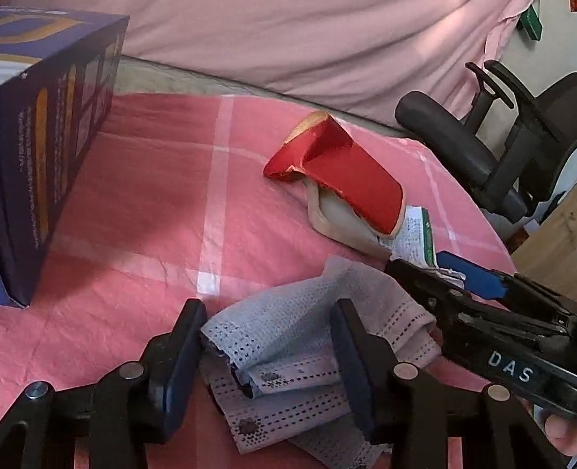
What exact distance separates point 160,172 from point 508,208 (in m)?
0.81

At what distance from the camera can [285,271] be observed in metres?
0.17

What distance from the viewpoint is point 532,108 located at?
20.05 inches

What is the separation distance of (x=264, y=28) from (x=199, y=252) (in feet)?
3.34

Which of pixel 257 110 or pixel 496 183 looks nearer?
pixel 257 110

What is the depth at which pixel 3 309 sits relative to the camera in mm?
86

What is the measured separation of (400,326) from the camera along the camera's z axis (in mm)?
129

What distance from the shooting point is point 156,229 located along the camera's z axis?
0.15 meters

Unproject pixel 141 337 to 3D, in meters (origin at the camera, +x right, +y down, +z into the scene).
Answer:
(-0.055, 0.040, 0.112)

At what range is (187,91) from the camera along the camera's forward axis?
1.08 m

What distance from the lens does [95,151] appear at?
0.17m

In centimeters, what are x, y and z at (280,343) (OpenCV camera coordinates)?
(-0.2, 3.6, 10.5)

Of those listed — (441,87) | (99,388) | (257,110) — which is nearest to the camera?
(99,388)

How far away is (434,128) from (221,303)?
0.71m

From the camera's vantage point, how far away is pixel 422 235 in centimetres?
22.3

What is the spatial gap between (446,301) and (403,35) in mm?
1129

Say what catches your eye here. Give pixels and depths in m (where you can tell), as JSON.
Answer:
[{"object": "black office chair", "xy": [506, 141]}, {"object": "pink checked tablecloth", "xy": [157, 216], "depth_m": 0.156}]

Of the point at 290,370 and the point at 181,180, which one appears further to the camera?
the point at 181,180
